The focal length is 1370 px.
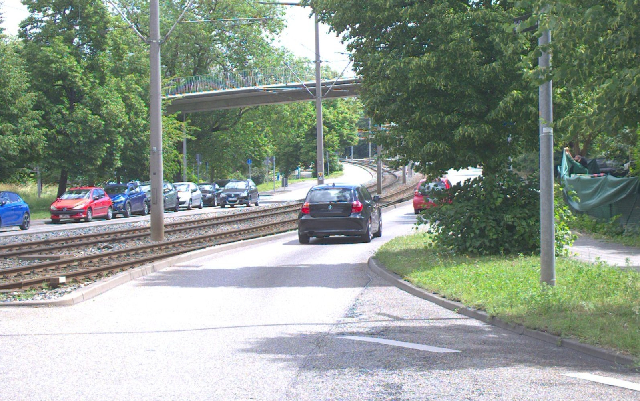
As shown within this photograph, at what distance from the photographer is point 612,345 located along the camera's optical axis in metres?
12.2

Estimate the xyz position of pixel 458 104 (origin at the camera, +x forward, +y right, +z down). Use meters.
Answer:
(21.92, 2.21, -1.53)

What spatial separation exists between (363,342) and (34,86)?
44.4m

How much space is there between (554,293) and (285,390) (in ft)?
19.2

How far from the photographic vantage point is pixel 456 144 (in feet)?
71.8

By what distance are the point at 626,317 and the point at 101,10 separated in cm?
5400

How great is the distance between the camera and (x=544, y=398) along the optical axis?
968 cm

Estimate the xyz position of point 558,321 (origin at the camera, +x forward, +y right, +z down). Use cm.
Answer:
(1368, 237, 119)

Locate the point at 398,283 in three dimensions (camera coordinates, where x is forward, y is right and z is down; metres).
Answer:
(20.46, 1.18, 1.23)

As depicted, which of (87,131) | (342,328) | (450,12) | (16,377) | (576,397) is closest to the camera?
(576,397)

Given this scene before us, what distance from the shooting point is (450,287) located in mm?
17473

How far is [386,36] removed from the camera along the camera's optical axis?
23.4 metres

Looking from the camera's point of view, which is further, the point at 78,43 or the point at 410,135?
the point at 78,43

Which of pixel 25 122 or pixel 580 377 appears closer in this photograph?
pixel 580 377

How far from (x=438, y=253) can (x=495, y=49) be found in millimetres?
3743

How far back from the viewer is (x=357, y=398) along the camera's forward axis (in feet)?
31.6

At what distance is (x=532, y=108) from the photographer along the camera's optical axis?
2120 centimetres

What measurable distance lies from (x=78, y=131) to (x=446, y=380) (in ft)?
181

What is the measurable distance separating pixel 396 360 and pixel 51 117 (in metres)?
47.8

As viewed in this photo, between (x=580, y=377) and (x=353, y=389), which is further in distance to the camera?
(x=580, y=377)

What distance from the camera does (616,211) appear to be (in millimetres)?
30986

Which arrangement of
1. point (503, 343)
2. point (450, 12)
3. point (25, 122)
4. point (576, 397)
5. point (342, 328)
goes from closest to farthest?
point (576, 397)
point (503, 343)
point (342, 328)
point (450, 12)
point (25, 122)

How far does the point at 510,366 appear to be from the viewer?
37.0 ft
